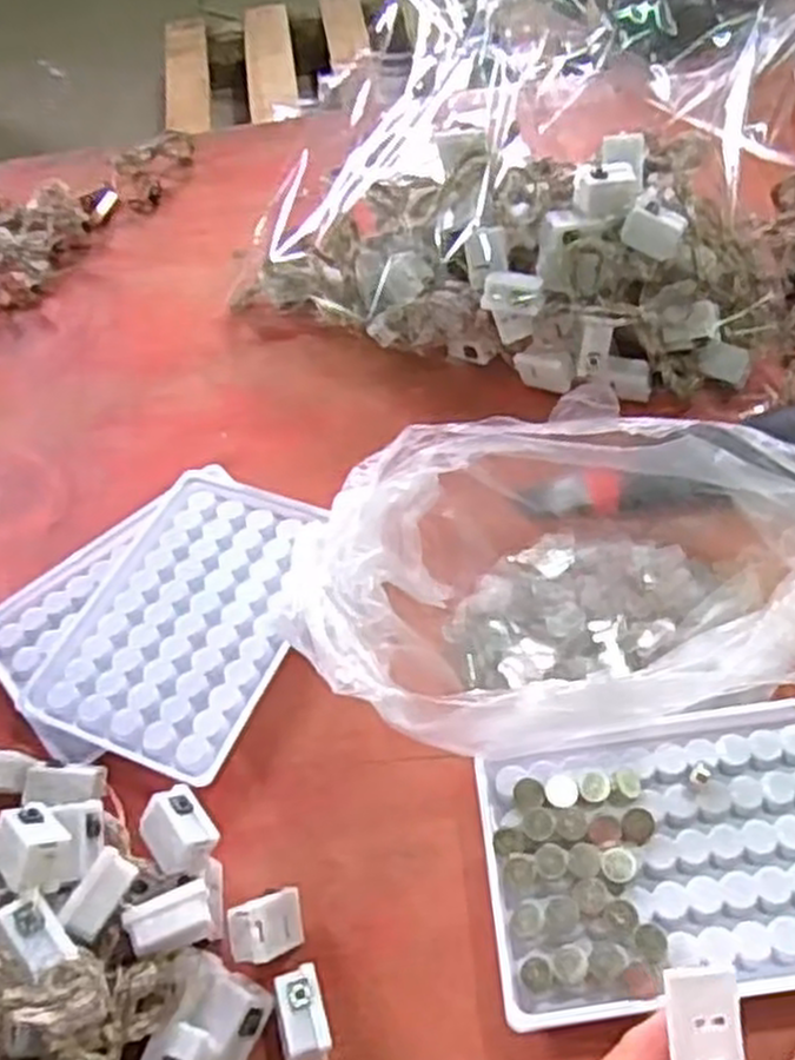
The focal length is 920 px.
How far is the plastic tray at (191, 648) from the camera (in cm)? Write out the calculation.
Edges: (259, 489), (109, 752)
Real size: about 13.1 cm
Size in the image = sqrt((259 - 109)^2 + (752 - 489)^2) = 303 px
Depth = focal length * real size / size in the image = 920 * 13.1 / 303 = 39.8 cm
